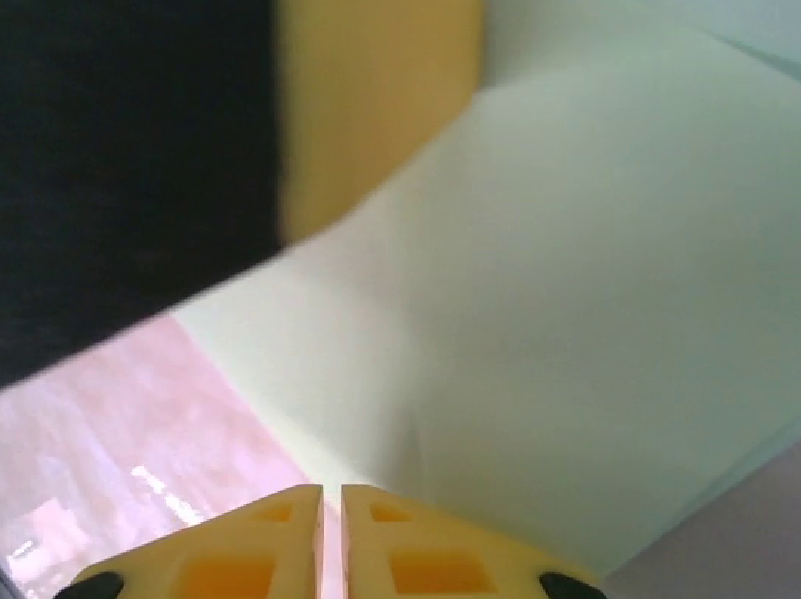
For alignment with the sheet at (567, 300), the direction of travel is right.
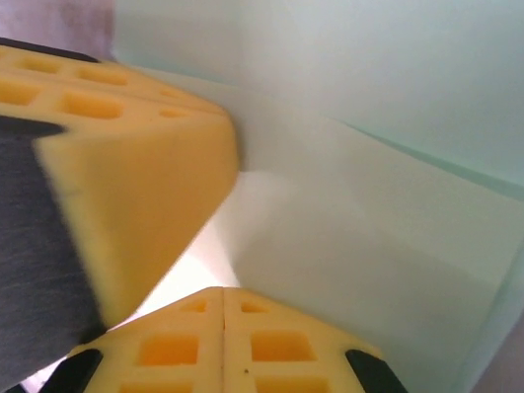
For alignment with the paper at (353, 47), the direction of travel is right.
